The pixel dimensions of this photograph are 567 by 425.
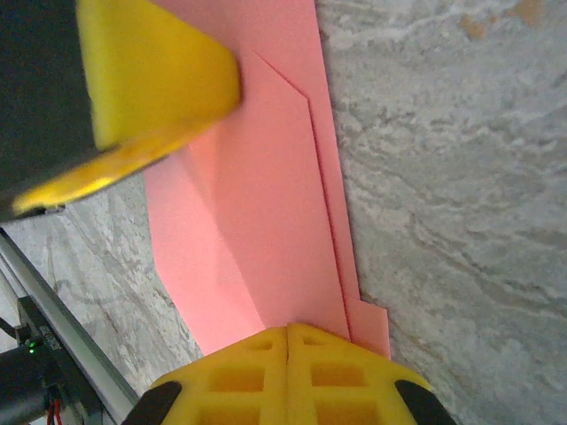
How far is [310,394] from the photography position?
0.059 m

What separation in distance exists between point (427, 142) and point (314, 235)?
33mm

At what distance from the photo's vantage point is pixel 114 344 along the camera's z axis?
0.656 feet

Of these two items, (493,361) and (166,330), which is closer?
(493,361)

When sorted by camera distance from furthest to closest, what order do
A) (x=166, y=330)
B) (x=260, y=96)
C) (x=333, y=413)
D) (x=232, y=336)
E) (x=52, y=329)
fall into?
(x=52, y=329), (x=166, y=330), (x=232, y=336), (x=260, y=96), (x=333, y=413)

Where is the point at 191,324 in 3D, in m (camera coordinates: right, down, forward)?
(-0.036, 0.043, 0.132)

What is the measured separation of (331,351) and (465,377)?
2.6 cm

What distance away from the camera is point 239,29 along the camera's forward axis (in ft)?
0.296

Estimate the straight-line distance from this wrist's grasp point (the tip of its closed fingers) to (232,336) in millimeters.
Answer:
29

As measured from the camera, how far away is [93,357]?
0.253 metres

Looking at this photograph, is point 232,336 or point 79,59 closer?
point 79,59

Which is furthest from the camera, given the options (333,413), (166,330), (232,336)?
(166,330)

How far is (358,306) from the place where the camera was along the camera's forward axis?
0.079m

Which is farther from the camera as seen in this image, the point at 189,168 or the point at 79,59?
the point at 189,168

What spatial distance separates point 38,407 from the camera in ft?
0.901

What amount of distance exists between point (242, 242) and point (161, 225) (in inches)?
1.97

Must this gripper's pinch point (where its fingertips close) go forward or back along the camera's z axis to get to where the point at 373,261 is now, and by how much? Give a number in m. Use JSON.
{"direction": "back", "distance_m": 0.018}

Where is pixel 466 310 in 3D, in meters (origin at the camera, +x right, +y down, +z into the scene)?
(0.034, 0.018, 0.064)

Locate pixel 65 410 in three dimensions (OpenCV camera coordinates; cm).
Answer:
(-17.9, 16.1, 27.9)

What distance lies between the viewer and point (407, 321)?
72 millimetres

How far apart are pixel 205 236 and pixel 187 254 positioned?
0.051 ft

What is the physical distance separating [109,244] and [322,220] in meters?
0.142

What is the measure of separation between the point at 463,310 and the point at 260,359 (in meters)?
0.041

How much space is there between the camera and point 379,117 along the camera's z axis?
7.0 centimetres

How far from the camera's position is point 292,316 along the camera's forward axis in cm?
9.4

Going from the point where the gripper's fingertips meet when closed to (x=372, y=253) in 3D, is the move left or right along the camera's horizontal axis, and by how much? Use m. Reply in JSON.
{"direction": "right", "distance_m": 0.018}

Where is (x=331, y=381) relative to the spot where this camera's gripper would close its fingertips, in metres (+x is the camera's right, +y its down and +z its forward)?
(0.009, 0.000, -0.021)
